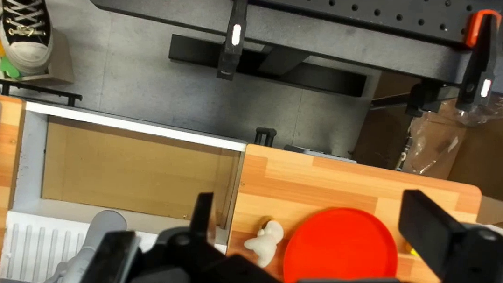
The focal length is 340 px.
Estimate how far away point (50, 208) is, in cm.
56.0
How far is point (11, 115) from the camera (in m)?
0.501
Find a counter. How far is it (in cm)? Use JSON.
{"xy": [307, 180], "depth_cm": 54.0}
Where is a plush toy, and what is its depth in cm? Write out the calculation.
Location: (266, 243)
Edge pixels: (255, 254), (283, 229)
Span in pixels = sqrt((283 - 255)^2 + (254 - 229)^2) = 38 px
Actual span ≈ 5.6 cm
Depth = focal length * actual span / span in pixels = 340 * 5.6 / 38 = 50.1 cm
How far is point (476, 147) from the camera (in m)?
1.027
